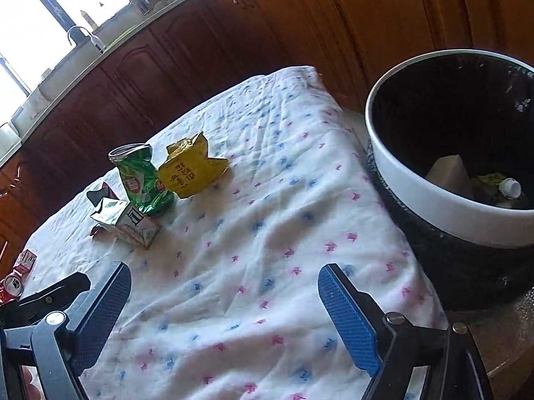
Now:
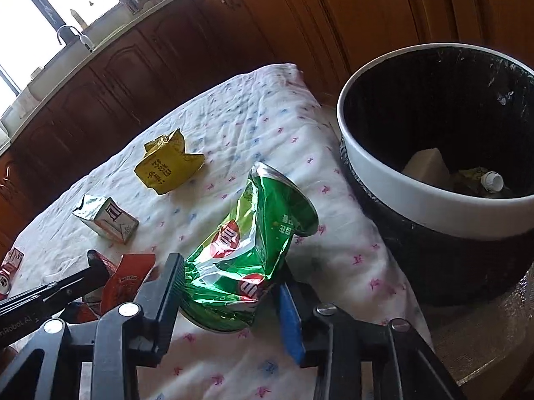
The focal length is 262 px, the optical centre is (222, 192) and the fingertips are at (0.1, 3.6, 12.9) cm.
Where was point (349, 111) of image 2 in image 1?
[376, 116]
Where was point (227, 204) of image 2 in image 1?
[255, 210]
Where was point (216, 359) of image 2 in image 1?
[248, 367]
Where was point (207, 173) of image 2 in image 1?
[231, 177]
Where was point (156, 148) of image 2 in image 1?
[179, 151]
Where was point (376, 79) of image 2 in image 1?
[399, 84]
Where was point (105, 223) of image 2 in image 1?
[126, 227]
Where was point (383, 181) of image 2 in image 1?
[414, 189]
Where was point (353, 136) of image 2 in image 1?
[382, 143]
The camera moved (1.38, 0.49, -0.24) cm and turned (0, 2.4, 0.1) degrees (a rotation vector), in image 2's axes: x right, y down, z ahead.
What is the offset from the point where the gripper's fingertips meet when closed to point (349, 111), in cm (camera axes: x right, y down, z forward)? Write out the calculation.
Same point in image 1: (376, 116)
Lens distortion: too large to triangulate
Depth ≈ 18.2 cm
Right of the camera ≈ 10.0 cm
Down from the camera ≈ -6.4 cm
From the fingertips = (right, down, depth) - fingertips = (10.0, -6.4, 18.2) - (0.1, 3.6, 12.9) = (9.9, -10.0, 5.3) cm
Between the fingers? no
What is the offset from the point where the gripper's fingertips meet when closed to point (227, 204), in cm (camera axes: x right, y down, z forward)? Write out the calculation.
Same point in image 1: (255, 210)
Lens distortion: small
Without the rotation = (255, 210) rotated by (0, -2.4, -0.1) degrees = (244, 210)
Parallax in x = 244 - 227 = 17 px
Pixels from centre = 244 - 222 = 22 px
Depth = (focal length * move right - pixels from centre * move ahead) / parallax = (262 * 1.38 - 22 * (-0.24)) / 17 = (361.56 - (-5.28)) / 17 = 366.84 / 17 = 21.6 cm
Right of the camera = (x - centre x) * depth / focal length = (227 - 222) * 21.6 / 262 = 0.4 cm
Down from the camera = (y - centre y) * depth / focal length = (204 - 192) * 21.6 / 262 = 1.0 cm
From the fingertips = (right, down, depth) - fingertips = (0.4, 1.0, 21.6) - (0.1, 3.6, 12.9) = (0.3, -2.6, 8.7) cm
Between the fingers? no
